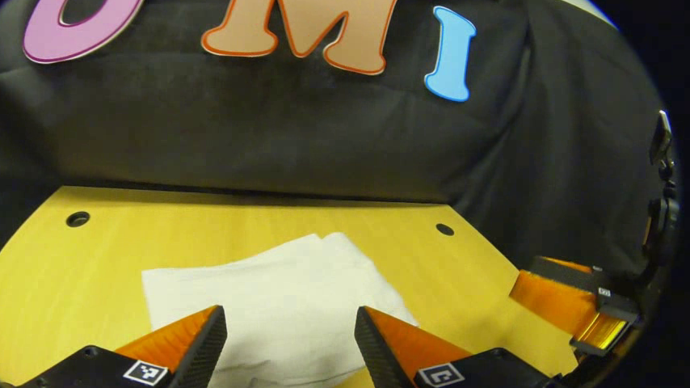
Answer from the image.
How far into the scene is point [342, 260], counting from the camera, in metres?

About 0.377 metres from the camera.

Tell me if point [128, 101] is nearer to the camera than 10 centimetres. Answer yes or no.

No

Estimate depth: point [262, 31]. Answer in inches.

12.4 inches, roughly.

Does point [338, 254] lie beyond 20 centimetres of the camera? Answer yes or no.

Yes

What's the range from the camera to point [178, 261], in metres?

That's 0.306 metres.

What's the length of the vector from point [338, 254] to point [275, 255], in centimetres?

The distance is about 9.8 centimetres.

